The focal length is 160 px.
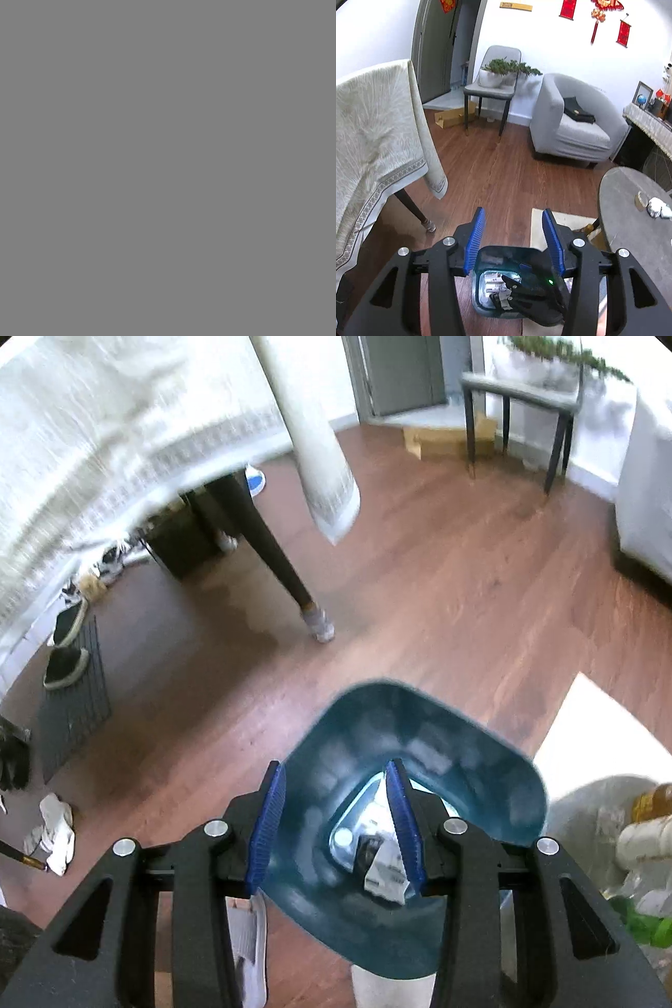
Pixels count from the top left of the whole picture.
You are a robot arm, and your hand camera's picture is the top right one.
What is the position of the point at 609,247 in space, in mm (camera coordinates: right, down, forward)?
(185, 141, 209)

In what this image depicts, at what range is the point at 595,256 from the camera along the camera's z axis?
0.207ft

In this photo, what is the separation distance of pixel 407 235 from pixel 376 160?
0.570 meters

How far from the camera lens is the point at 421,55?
57.05 inches

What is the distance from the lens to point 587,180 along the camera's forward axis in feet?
3.831

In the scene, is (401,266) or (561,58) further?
(561,58)

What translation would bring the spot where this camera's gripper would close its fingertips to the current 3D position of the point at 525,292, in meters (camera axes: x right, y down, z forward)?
(0.022, 0.143, 0.046)

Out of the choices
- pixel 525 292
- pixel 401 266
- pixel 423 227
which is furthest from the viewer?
pixel 423 227

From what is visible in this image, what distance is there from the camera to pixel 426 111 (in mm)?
1723

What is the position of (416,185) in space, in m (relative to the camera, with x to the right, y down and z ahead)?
(-0.547, 0.103, 0.887)

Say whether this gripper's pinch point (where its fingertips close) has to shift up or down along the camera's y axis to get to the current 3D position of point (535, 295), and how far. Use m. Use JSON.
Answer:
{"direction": "down", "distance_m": 0.136}

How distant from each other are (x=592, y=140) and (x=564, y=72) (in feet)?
2.573

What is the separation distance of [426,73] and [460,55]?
1.070 meters

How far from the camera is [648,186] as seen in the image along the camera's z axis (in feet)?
1.223

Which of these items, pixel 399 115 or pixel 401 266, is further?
pixel 399 115

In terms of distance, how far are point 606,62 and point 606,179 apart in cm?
152.3

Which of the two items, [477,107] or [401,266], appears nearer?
[401,266]

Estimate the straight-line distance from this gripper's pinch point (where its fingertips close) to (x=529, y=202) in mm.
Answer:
827

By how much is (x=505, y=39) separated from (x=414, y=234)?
172.0 cm

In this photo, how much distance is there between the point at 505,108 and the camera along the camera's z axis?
3.962 feet

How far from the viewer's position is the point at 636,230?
0.236 meters

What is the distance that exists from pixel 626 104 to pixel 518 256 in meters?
1.854

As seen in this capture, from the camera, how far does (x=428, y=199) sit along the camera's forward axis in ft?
2.729

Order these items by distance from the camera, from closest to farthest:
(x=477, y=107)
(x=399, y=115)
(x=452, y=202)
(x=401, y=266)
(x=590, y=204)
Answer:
1. (x=401, y=266)
2. (x=399, y=115)
3. (x=452, y=202)
4. (x=590, y=204)
5. (x=477, y=107)

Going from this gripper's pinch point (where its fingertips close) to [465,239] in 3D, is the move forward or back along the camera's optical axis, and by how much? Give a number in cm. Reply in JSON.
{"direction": "back", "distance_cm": 4.1}

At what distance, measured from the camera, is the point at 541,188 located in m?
1.026

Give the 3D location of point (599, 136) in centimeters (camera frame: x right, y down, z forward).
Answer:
(72.0, -24.4, 103.5)
